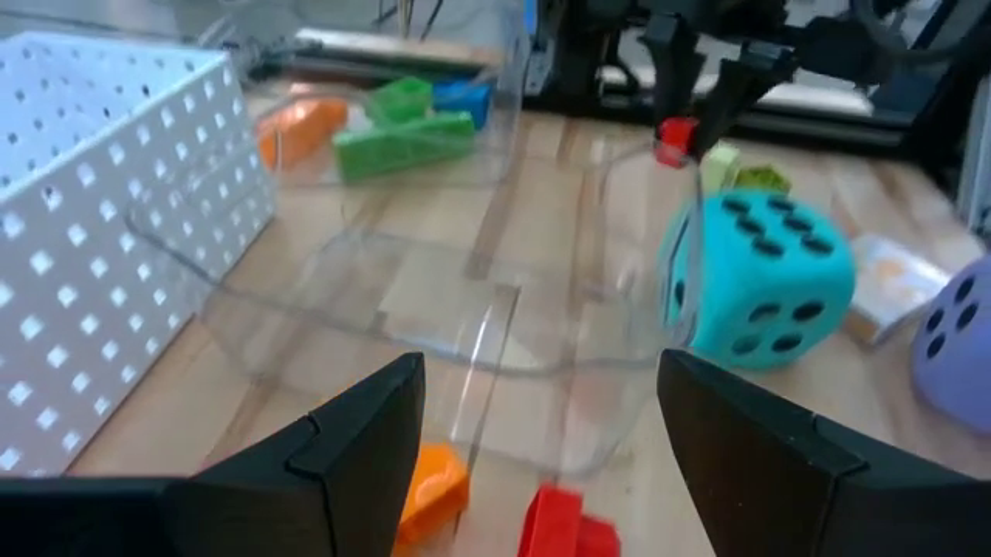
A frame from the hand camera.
Operator: Which horizontal direction in the image must a gripper holding the orange brick at (438, 486) go to deliver it to the teal die at (779, 271), left or right?
Robot: right
Operator: If the teal die at (779, 271) rolls and bumps the orange brick at (438, 486), does the orange brick at (438, 486) get pushed left or right as the camera sees it?
Robot: left
Operator: Turn the image upside down: which of the orange brick at (438, 486) or the teal die at (779, 271) would now appear lower?
Robot: the teal die
Operator: Suppose a sheet of paper hides the photo's right half. Would most of the white perforated basket at (101, 140) be hidden?
Robot: no
